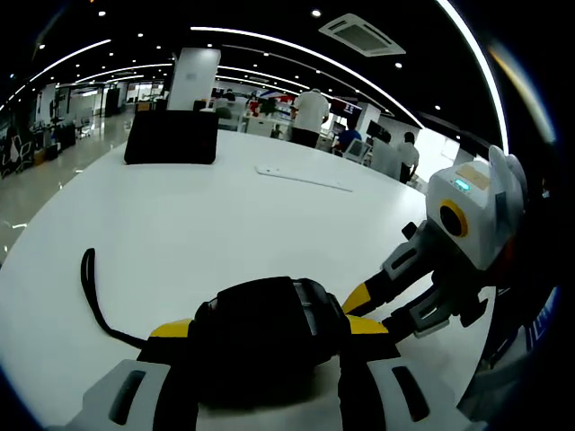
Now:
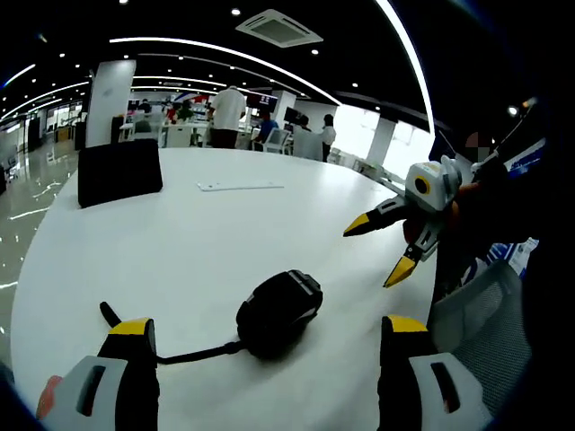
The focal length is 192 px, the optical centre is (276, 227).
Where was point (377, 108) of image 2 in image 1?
[458, 137]
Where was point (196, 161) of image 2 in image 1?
[261, 146]
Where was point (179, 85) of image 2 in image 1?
[265, 82]
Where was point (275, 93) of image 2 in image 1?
[360, 105]
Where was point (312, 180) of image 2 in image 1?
[383, 195]
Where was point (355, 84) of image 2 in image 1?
[437, 107]
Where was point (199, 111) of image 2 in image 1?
[285, 111]
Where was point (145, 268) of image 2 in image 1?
[155, 229]
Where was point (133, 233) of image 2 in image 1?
[162, 195]
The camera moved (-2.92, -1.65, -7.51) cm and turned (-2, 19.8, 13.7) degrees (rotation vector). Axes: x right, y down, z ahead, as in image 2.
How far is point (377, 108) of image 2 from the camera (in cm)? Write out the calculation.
In image 1: (458, 137)
Lens distortion: too large to triangulate
Estimated depth ≈ 439.9 cm
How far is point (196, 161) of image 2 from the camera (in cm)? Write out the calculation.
In image 1: (261, 146)
Lens distortion: too large to triangulate
Estimated depth ≈ 71.5 cm
